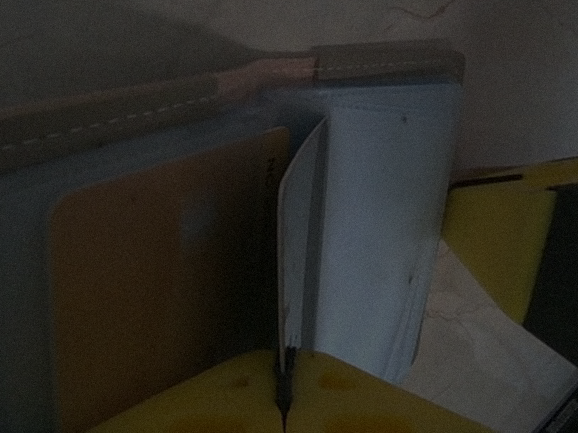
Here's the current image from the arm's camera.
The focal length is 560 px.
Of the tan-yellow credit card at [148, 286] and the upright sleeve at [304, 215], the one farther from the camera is the upright sleeve.
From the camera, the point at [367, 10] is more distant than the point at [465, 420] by 0.059 m.
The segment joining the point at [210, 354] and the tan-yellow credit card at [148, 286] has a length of 0.023 m.
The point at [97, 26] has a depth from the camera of 0.085 m.
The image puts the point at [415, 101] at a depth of 0.139 m.
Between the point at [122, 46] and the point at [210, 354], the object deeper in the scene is the point at [210, 354].
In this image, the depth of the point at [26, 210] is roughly 0.075 m.
